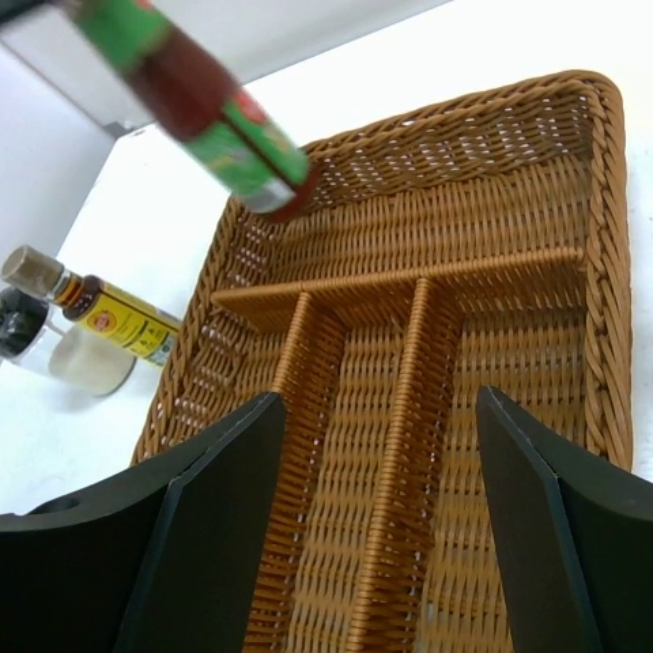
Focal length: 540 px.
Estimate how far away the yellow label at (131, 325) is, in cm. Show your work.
True size ≈ 3.7 cm
Edges: (121, 346), (144, 302)
Size in pixels = √((144 - 121)² + (346 - 302)²) = 50 px
Distance from the camera = focal length × true size / size in pixels = 540 × 3.7 / 50 = 40.0 cm
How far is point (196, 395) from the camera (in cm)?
37.3
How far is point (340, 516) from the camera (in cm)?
31.1
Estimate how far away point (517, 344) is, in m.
0.306
